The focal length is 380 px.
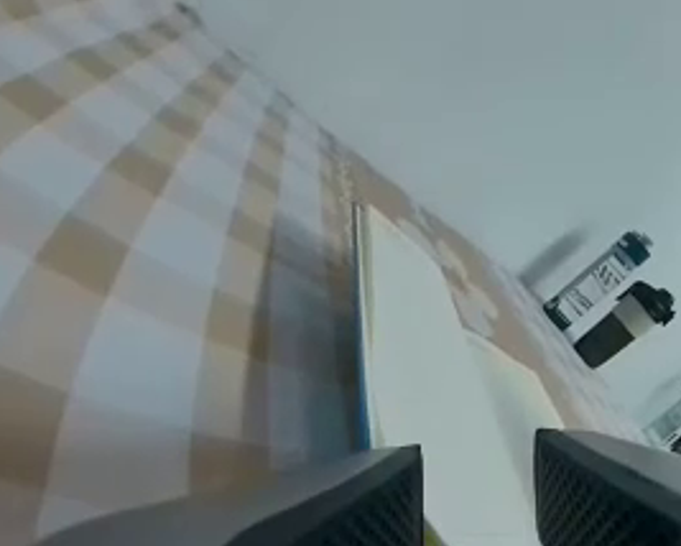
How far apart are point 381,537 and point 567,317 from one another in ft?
2.44

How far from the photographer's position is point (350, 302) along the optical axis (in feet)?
0.88

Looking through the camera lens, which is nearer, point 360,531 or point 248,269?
point 360,531

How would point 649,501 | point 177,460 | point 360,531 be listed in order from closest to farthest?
point 649,501
point 360,531
point 177,460

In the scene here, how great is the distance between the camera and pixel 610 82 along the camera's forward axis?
0.48m

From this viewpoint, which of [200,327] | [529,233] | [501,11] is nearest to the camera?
[200,327]

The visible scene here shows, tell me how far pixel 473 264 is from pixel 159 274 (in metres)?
0.47

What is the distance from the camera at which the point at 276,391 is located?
0.587 feet

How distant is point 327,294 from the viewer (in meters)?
0.26

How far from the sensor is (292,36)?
0.44 m

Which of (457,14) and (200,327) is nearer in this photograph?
(200,327)

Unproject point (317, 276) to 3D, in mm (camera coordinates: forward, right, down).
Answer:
(267, -15, 3)

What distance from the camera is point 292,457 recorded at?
15.8cm

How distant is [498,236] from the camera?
0.67 m

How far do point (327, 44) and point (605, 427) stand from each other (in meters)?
0.64

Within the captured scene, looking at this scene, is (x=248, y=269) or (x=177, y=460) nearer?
(x=177, y=460)

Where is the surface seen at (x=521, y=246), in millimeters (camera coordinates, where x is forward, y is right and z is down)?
(689, 348, -50)

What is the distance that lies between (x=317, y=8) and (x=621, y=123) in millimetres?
544

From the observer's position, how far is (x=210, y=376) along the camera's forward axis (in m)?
0.17

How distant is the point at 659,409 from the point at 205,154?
2190 millimetres

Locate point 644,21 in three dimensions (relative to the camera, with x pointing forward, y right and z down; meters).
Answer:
(0.408, 0.456, -0.416)

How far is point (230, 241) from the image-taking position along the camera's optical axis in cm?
23.3

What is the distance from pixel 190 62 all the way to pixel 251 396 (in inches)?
12.61
